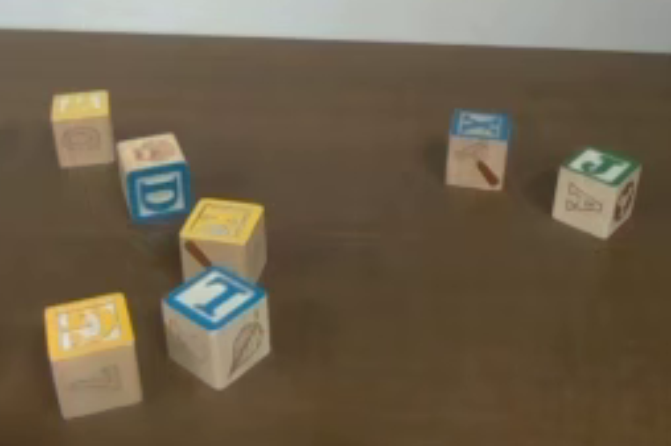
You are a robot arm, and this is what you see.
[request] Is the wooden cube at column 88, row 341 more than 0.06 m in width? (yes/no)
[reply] No
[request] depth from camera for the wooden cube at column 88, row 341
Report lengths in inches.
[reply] ~12.5 in
